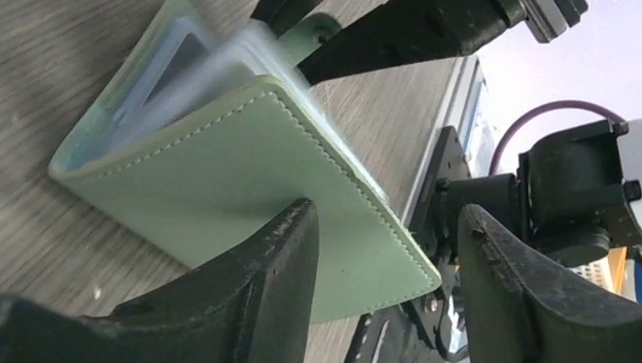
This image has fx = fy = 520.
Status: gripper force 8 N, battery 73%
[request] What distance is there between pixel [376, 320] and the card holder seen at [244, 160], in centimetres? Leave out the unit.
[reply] 19.5
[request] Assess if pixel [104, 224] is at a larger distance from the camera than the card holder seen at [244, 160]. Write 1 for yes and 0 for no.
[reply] 1
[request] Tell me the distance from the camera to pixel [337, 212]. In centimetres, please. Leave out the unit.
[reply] 15.4
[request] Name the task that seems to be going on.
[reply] handling a wallet-like holder with robot grippers
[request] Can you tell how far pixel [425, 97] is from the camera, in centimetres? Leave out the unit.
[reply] 44.0
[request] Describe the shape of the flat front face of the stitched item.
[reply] roughly rectangular with rounded corners
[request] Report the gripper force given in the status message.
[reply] 8 N
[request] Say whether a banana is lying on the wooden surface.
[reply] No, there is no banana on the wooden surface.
